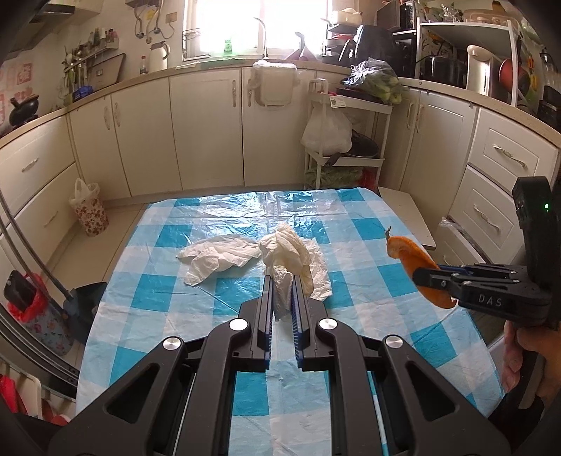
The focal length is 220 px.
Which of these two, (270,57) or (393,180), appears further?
(270,57)

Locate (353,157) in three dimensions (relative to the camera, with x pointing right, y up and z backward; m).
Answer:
(0.344, 0.323, -0.914)

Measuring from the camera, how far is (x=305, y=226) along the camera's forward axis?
35.8 cm

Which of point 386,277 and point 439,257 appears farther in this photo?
point 439,257

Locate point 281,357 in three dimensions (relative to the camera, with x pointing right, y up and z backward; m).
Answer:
(0.002, -0.128, -0.186)

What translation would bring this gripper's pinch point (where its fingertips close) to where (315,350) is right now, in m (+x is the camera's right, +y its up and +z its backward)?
(0.013, -0.007, 0.066)

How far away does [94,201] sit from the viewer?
0.869 meters

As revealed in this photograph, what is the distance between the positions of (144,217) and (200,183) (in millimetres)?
863

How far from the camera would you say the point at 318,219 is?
372 millimetres

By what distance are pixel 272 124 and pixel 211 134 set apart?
31.3cm

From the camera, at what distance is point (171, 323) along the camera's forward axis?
205 millimetres

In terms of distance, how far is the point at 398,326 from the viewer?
0.679 feet

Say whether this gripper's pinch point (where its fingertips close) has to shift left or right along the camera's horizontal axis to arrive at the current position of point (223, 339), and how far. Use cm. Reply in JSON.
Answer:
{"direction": "left", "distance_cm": 1.9}

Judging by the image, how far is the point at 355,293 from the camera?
0.251 metres

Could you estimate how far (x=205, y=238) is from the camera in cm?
32.4

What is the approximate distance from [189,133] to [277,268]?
1.092 meters

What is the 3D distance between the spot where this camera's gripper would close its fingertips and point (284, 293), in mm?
9

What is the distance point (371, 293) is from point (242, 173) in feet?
3.421

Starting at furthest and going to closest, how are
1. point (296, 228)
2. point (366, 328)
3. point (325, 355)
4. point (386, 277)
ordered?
point (296, 228), point (386, 277), point (366, 328), point (325, 355)

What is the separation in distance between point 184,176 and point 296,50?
1.127 m

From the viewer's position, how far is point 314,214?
15.13 inches

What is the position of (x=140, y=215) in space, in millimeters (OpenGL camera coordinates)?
(-837, 78, -1110)

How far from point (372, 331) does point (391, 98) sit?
36.04 inches

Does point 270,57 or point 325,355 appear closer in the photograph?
point 325,355

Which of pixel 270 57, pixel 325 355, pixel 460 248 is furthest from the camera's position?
pixel 270 57

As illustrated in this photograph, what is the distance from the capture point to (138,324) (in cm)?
19.5

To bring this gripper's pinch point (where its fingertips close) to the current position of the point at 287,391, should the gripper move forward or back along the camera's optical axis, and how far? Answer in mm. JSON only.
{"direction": "forward", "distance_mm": 26}
